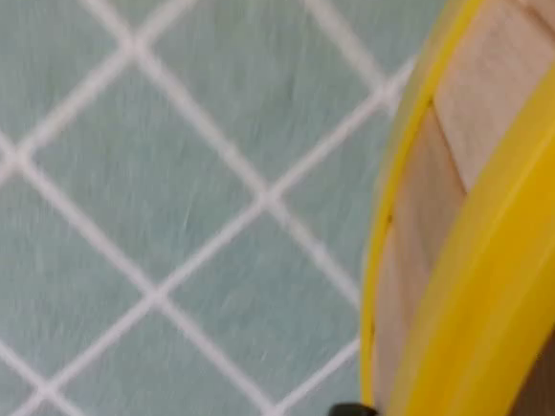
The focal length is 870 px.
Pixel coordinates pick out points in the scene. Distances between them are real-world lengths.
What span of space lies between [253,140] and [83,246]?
0.05m

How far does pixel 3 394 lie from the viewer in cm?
24.2

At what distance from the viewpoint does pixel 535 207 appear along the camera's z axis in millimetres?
62

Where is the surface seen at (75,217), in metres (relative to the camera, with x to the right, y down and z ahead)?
(-0.051, 0.003, 0.228)

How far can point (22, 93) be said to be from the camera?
21.7 cm

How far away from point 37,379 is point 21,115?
0.07 meters

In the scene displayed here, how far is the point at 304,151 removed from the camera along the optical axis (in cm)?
22.5

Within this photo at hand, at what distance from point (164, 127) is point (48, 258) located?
46 millimetres

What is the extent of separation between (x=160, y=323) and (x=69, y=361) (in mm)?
26

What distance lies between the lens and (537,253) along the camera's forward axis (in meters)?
0.06

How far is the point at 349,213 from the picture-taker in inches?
9.06

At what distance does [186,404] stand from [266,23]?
10.7 centimetres

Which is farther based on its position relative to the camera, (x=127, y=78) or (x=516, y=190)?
(x=127, y=78)

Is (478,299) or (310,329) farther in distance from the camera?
(310,329)

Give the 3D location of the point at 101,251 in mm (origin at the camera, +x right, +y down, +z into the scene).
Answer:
(-45, 11, 230)

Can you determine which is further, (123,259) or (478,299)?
(123,259)

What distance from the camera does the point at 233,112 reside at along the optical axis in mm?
221

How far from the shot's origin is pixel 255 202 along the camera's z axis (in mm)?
228

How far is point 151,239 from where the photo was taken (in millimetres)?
230

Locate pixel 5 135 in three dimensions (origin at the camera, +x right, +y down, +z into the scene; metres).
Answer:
(-0.065, -0.017, 0.220)

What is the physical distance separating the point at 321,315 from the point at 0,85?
9.9 cm
